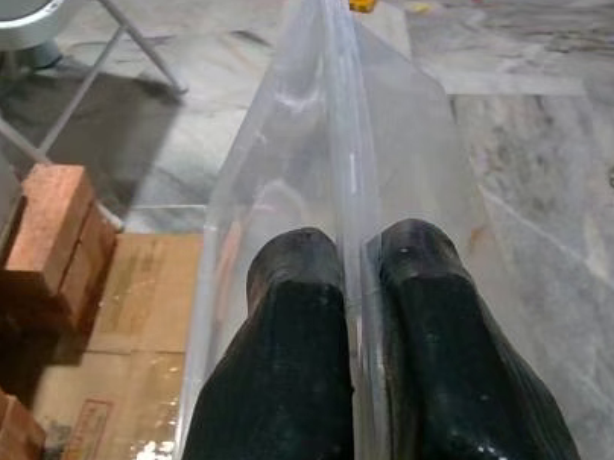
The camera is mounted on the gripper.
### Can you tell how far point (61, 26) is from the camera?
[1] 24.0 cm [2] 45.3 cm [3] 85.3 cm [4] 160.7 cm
3

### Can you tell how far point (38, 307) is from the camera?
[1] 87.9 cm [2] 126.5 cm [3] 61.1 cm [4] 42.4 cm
1

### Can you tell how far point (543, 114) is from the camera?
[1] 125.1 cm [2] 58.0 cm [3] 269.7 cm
1

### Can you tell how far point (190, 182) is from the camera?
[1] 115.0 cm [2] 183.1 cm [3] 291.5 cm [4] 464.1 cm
1

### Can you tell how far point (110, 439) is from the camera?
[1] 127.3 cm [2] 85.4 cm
2

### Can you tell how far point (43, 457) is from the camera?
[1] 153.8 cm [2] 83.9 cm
2

